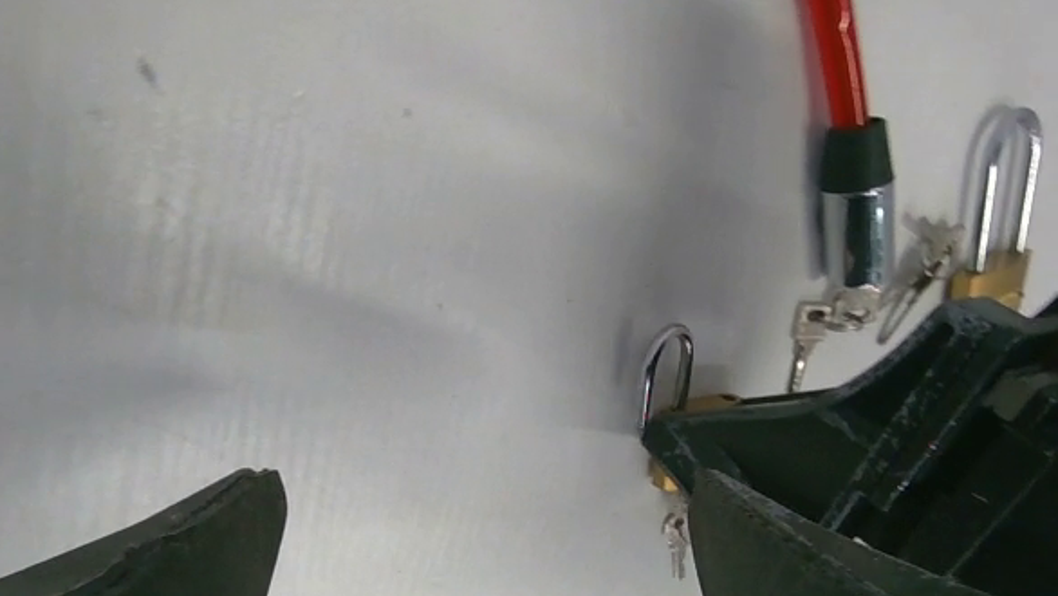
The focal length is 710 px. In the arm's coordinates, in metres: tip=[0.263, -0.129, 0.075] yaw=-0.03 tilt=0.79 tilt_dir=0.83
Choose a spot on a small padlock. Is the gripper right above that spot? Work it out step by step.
Small padlock: pixel (995, 273)
Spot straight below the gripper: (363, 406)
Offset right in the image ≈ 0.319 m
Offset up in the image ≈ 0.016 m
Image right, in the arm's axes = (cos(yaw), sin(yaw)) = (cos(-0.03), sin(-0.03)) = (1.000, -0.030)
Image up, in the arm's axes = (-sin(yaw), cos(yaw)) = (0.030, 1.000)
Move = offset right × image right + offset up × image up = 0.319 × (1.000, -0.030) + 0.016 × (0.030, 1.000) = (0.319, 0.006) m
New position = tip + move = (0.263, -0.129) + (0.319, 0.006) = (0.582, -0.123) m
Distance to move = √(0.319² + 0.006²) = 0.319 m
Lined up (within 0.02 m)? 0.319 ≥ 0.02, so no
